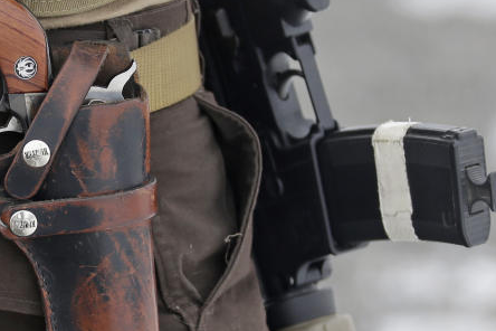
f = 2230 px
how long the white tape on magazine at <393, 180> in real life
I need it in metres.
roughly 0.08 metres
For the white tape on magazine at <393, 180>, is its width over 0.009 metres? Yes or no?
yes
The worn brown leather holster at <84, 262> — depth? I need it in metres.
roughly 1.27 metres
